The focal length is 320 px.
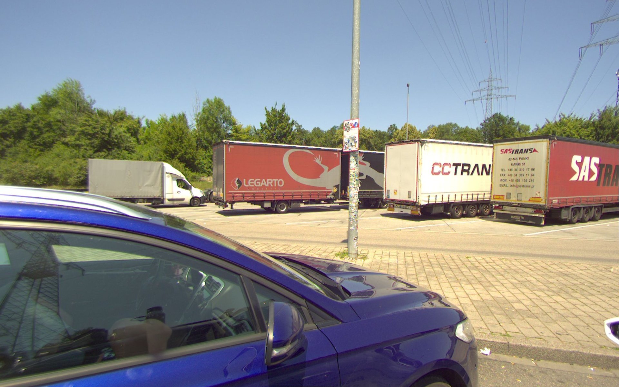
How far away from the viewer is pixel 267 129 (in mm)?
43788

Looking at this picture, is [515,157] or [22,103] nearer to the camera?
[515,157]

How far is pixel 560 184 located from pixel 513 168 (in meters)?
2.19

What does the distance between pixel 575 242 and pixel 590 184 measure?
9371 mm

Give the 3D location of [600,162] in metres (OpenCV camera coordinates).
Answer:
(15.58, -1.75, 17.15)

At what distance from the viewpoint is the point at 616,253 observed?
314 inches

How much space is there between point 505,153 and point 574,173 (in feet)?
11.4

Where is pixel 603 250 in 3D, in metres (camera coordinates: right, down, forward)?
(7.87, 1.41, 8.57)

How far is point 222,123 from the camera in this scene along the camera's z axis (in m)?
41.2

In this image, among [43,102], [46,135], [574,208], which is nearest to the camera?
[574,208]

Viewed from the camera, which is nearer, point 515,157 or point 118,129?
point 515,157

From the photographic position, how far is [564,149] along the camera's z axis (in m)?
15.0

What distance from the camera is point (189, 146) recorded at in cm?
3748

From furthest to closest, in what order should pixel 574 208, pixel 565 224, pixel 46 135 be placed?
pixel 46 135
pixel 574 208
pixel 565 224

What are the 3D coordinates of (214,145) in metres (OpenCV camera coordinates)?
(-5.66, -2.80, 18.48)

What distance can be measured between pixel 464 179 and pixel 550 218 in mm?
4688

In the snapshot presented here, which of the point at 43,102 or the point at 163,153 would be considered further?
the point at 43,102

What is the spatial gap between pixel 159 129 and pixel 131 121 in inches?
195

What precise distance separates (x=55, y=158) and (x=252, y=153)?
2225 centimetres

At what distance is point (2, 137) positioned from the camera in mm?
36694

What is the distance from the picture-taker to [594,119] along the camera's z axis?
3655 cm

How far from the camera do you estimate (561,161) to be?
14993 mm

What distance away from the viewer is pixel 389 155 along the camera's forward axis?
1744 cm
